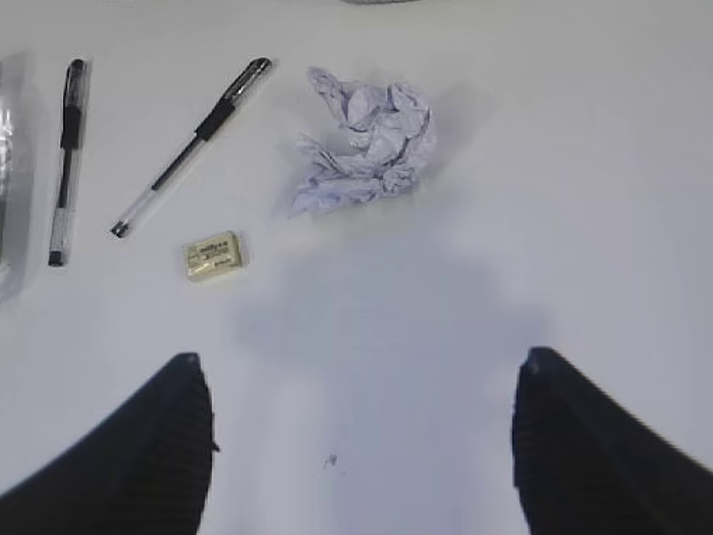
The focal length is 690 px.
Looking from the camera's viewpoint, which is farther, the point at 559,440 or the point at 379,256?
the point at 379,256

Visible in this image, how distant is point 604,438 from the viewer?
0.088 m

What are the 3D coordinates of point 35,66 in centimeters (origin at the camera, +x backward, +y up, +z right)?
(-50.1, 14.7, -23.4)

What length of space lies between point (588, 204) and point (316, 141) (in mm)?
169

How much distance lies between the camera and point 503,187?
1.297 ft

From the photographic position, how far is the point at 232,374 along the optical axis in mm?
404

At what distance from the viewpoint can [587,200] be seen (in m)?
0.382

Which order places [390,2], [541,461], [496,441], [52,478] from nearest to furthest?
[52,478], [541,461], [496,441], [390,2]

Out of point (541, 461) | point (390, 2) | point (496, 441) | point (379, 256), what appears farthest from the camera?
point (390, 2)

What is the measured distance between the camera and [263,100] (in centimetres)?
44.9

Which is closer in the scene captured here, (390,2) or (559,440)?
(559,440)

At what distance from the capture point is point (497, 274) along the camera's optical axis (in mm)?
383

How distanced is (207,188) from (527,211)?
0.657 ft

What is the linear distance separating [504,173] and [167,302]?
0.217 m

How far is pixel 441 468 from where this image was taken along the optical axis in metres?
0.365

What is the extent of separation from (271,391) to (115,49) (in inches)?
10.76

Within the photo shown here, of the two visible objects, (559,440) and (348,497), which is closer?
(559,440)

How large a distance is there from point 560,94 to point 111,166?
29.3 centimetres

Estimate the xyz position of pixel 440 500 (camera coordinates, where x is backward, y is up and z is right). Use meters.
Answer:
(-0.361, -0.119, 0.043)

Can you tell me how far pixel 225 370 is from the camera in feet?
1.331

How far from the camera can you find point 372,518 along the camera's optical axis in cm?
36.7

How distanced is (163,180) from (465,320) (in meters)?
0.213

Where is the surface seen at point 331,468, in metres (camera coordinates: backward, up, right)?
(-0.378, -0.107, -0.013)
